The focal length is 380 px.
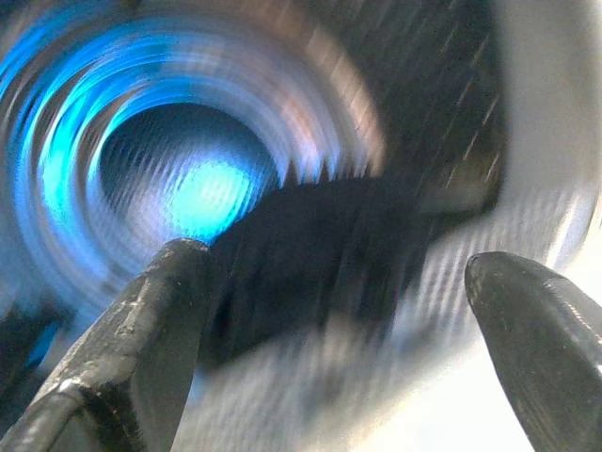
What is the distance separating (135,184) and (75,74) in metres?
0.177

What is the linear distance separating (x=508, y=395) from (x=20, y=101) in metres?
0.669

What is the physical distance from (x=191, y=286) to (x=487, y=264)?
68 mm

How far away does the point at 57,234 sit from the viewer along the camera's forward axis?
0.596m

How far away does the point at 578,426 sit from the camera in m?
0.062

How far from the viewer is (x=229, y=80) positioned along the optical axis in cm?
64.9

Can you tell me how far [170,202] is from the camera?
0.616 metres

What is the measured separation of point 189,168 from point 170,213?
0.268 feet

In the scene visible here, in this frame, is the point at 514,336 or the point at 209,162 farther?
the point at 209,162

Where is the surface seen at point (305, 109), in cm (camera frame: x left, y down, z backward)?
(-0.1, -19.5, -64.4)

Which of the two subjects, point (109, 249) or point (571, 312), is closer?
point (571, 312)

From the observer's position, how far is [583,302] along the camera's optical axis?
0.068m

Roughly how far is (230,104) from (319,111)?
15.3 cm

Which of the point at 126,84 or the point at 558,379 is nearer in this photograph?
the point at 558,379

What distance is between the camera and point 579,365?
6.1 centimetres

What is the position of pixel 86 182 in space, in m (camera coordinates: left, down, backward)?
(0.347, -0.069, -0.605)

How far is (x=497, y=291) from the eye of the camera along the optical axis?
0.088 metres

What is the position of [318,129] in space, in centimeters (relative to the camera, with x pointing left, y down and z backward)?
(-2.3, -15.9, -63.6)

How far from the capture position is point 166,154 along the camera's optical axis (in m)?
0.630

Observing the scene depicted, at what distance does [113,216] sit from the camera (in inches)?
24.21

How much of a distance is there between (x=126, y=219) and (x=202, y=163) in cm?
15.2
